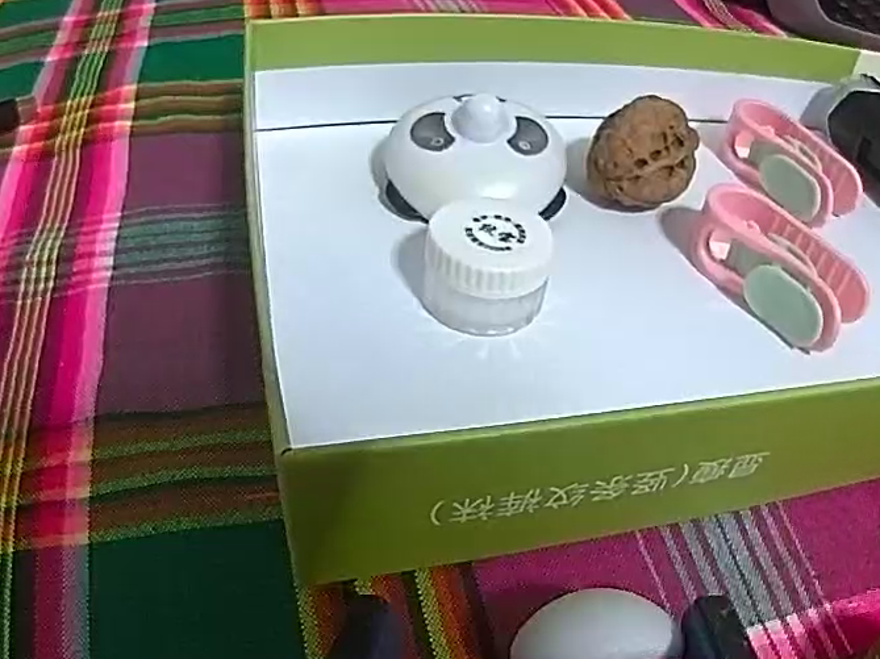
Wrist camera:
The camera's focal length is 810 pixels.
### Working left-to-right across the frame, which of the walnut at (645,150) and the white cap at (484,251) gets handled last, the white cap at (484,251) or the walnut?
The walnut

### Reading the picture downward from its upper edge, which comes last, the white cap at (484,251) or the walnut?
The white cap

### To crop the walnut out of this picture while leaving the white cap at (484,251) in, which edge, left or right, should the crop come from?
Right

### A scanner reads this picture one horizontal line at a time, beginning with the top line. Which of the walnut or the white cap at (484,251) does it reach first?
The walnut

